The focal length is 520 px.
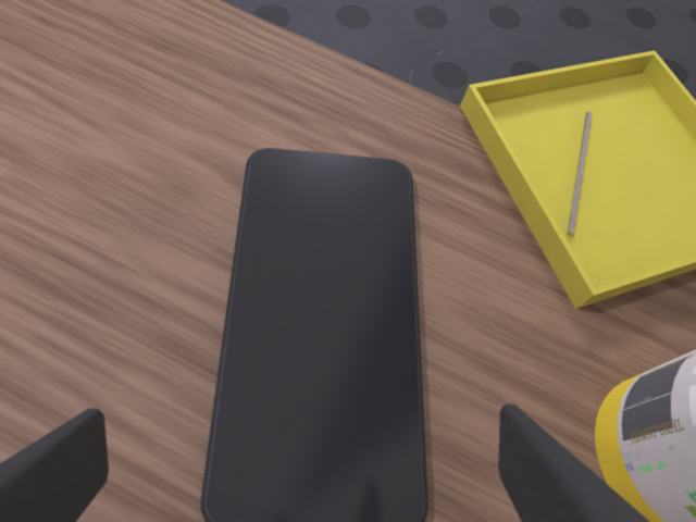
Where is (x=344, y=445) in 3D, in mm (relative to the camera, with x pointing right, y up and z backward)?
(-1, -62, -177)

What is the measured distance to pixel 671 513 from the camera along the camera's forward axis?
167 millimetres

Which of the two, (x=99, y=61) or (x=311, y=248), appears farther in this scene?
(x=99, y=61)

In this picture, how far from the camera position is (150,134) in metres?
0.237

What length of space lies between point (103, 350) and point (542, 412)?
0.164m

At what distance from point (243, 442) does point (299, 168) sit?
0.115 metres

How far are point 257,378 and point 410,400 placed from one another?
0.055 m

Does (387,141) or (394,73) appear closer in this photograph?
(387,141)

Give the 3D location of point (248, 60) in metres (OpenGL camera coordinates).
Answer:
(-0.050, 0.101, -0.265)

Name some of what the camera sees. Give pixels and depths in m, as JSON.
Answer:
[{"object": "tray", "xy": [619, 170], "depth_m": 0.257}, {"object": "phone", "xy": [320, 348], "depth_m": 0.192}]

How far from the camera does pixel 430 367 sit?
202 millimetres

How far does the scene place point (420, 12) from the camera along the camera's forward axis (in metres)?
0.298

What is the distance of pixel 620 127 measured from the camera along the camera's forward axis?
0.270m

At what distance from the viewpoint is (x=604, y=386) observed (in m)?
0.207

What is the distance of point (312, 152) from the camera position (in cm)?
23.3

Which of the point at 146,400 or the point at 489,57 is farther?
the point at 489,57

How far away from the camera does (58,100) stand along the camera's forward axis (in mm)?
239

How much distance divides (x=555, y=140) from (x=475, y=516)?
0.584 ft
